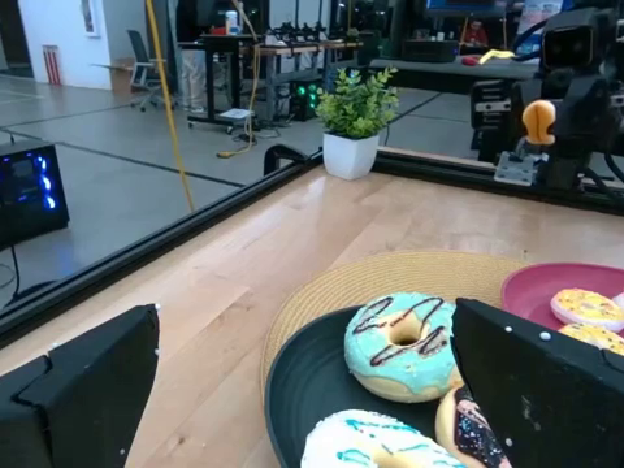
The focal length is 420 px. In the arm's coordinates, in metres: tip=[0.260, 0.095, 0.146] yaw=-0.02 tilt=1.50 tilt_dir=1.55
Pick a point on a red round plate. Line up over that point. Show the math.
Red round plate: pixel (533, 284)
Spot straight below the gripper: below the picture
Offset right in the picture ≈ 0.238 m
Offset up in the picture ≈ 0.237 m
Picture right, in the arm's axes = (cos(yaw), sin(yaw)) = (cos(-0.02), sin(-0.02)) = (1.000, -0.020)
Picture up, in the arm's axes = (-sin(yaw), cos(yaw)) = (0.020, 1.000)
Move = offset right × picture right + offset up × picture up = 0.238 × (1.000, -0.020) + 0.237 × (0.020, 1.000) = (0.243, 0.232) m
New position = tip + move = (0.260, 0.095) + (0.243, 0.232) = (0.503, 0.327) m
Length of the move = √(0.243² + 0.232²) = 0.336 m
Lined up before moving (within 0.02 m)? 0.336 ≥ 0.02, so no
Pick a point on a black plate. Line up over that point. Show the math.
Black plate: pixel (313, 389)
Spot straight below the gripper: below the picture
Offset right in the picture ≈ 0.028 m
Offset up in the picture ≈ 0.118 m
Picture right, in the arm's axes = (cos(yaw), sin(yaw)) = (cos(-0.02), sin(-0.02)) = (1.000, -0.020)
Picture up, in the arm's axes = (-sin(yaw), cos(yaw)) = (0.020, 1.000)
Move = offset right × picture right + offset up × picture up = 0.028 × (1.000, -0.020) + 0.118 × (0.020, 1.000) = (0.030, 0.117) m
New position = tip + move = (0.260, 0.095) + (0.030, 0.117) = (0.290, 0.212) m
Length of the move = √(0.030² + 0.117²) = 0.121 m
Lined up before moving (within 0.02 m)? 0.121 ≥ 0.02, so no
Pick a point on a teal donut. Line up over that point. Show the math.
Teal donut: pixel (397, 337)
Spot straight below the gripper: below the picture
Offset right in the picture ≈ 0.083 m
Offset up in the picture ≈ 0.138 m
Picture right, in the arm's axes = (cos(yaw), sin(yaw)) = (cos(-0.02), sin(-0.02)) = (1.000, -0.020)
Picture up, in the arm's axes = (-sin(yaw), cos(yaw)) = (0.020, 1.000)
Move = offset right × picture right + offset up × picture up = 0.083 × (1.000, -0.020) + 0.138 × (0.020, 1.000) = (0.086, 0.136) m
New position = tip + move = (0.260, 0.095) + (0.086, 0.136) = (0.346, 0.231) m
Length of the move = √(0.086² + 0.136²) = 0.161 m
Lined up before moving (within 0.02 m)? 0.161 ≥ 0.02, so no
